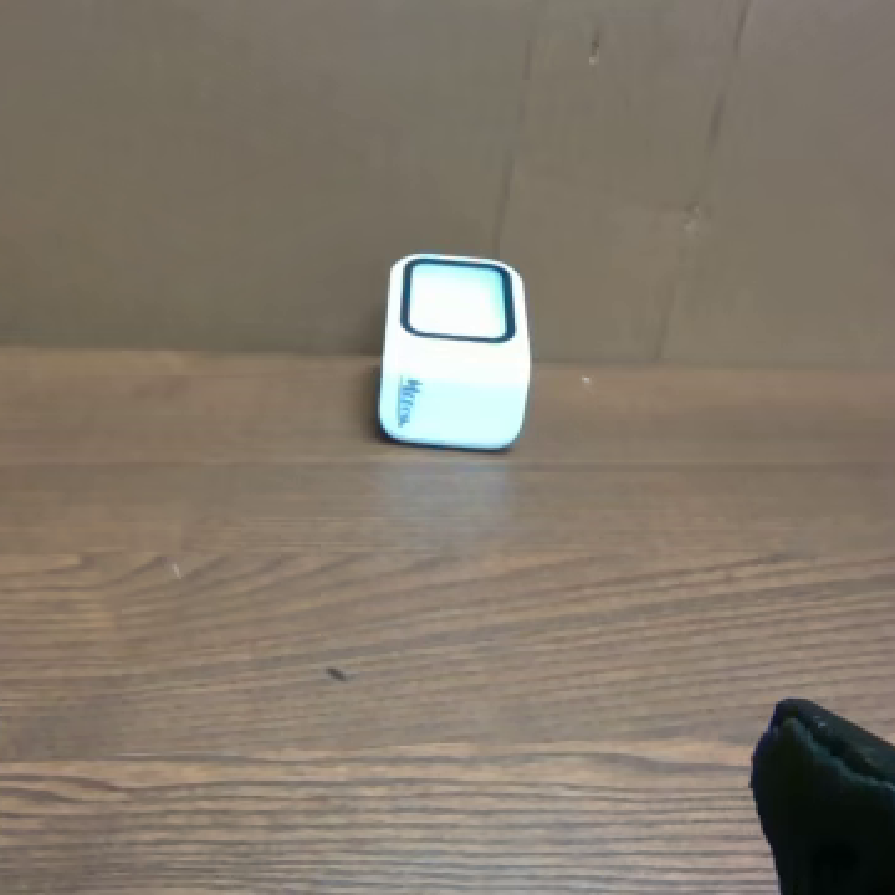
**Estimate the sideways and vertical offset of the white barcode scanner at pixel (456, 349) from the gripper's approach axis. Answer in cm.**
Move the gripper 5.6 cm to the right and 9.0 cm down.

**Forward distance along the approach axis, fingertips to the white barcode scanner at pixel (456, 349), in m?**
0.400 m ahead.

